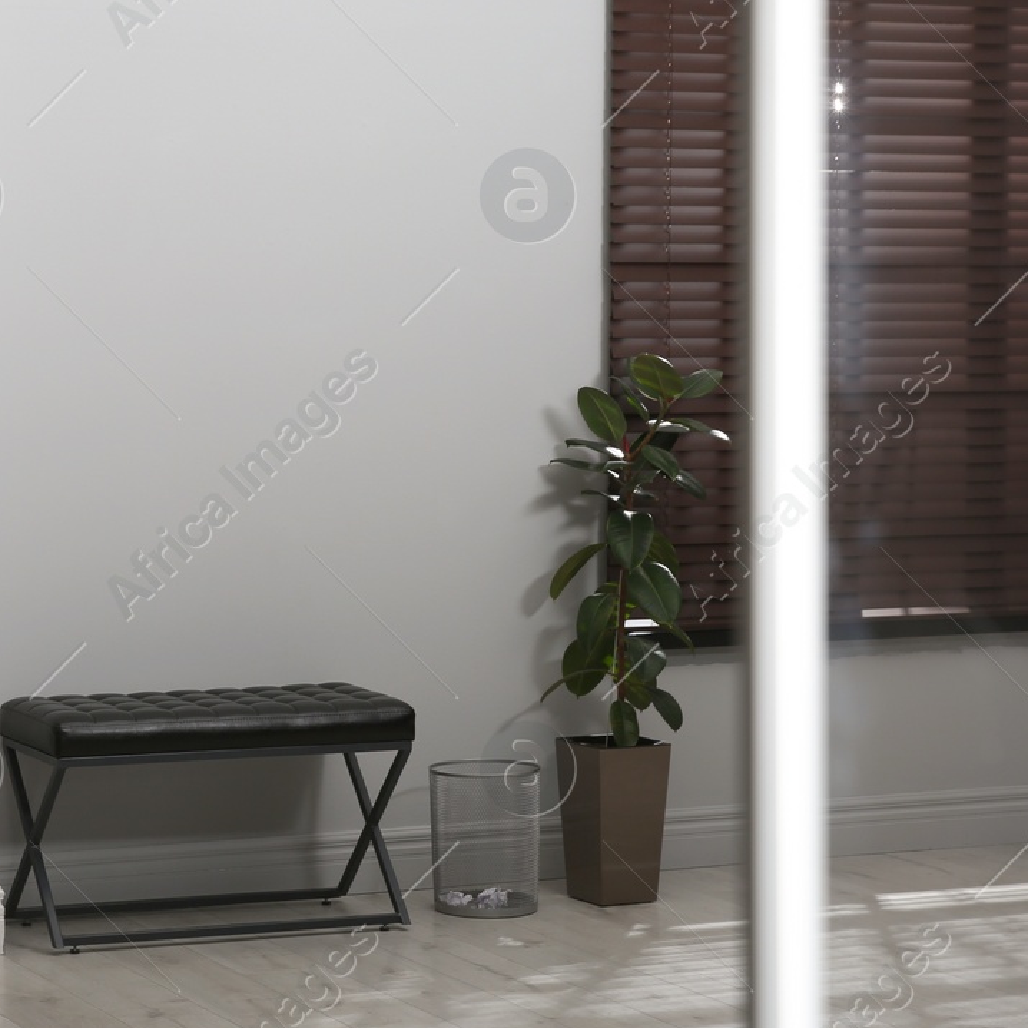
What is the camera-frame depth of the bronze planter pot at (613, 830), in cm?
447.7
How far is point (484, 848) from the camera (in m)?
4.41
